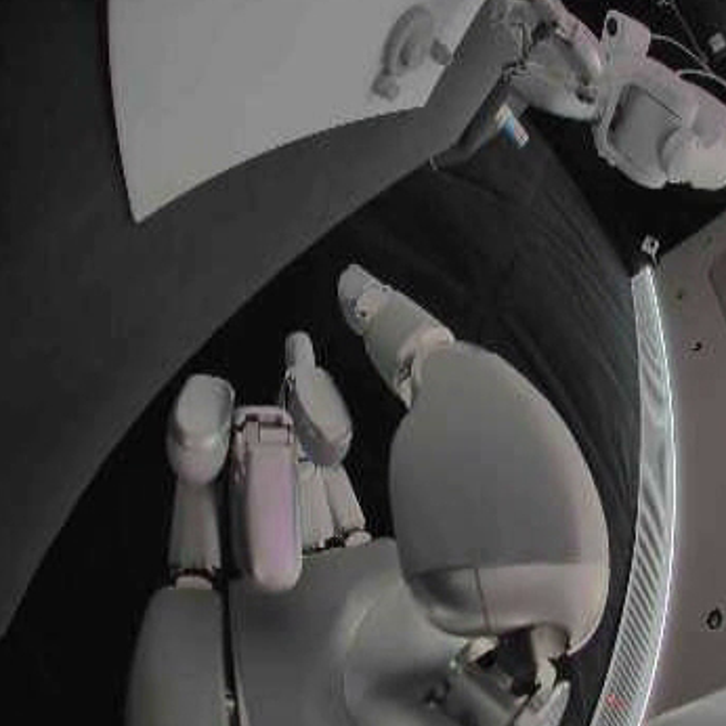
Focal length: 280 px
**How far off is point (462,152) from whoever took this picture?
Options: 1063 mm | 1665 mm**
1063 mm

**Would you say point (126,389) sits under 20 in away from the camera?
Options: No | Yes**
Yes

